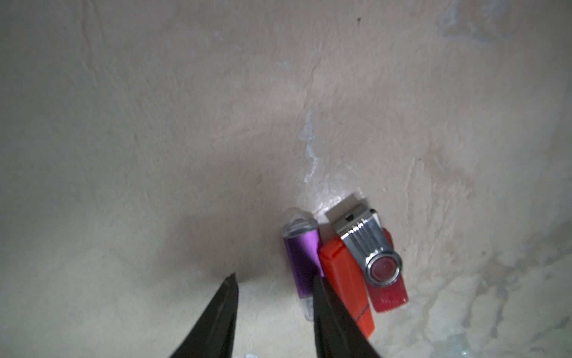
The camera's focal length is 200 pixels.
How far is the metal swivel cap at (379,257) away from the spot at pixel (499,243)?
6.8 centimeters
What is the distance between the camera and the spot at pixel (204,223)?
8.8 centimeters
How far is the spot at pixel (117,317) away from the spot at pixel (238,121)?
10.6 centimeters
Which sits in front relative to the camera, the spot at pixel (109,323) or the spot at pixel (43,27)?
the spot at pixel (43,27)
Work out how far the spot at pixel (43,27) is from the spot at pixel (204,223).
8.6 centimeters
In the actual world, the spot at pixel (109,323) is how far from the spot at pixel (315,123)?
13.2 centimeters
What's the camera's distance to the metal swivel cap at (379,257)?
9.1 centimeters
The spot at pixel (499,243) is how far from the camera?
10.2 centimeters
